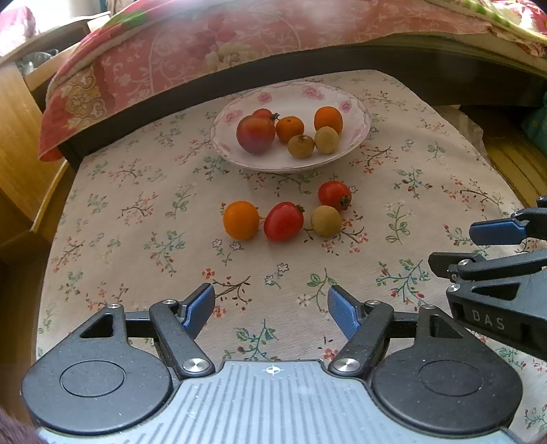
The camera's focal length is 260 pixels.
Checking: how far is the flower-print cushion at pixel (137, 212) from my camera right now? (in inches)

Around 10.4 in.

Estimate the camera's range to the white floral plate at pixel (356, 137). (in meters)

Somewhere near 0.246 m.

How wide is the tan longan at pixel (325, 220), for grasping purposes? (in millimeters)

Maybe 27 mm.

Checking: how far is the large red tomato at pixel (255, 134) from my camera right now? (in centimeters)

It's 25.6 cm away.

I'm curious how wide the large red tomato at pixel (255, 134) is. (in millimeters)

42 mm, roughly.

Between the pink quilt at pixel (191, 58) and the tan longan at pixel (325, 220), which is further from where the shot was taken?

The pink quilt is deeper.

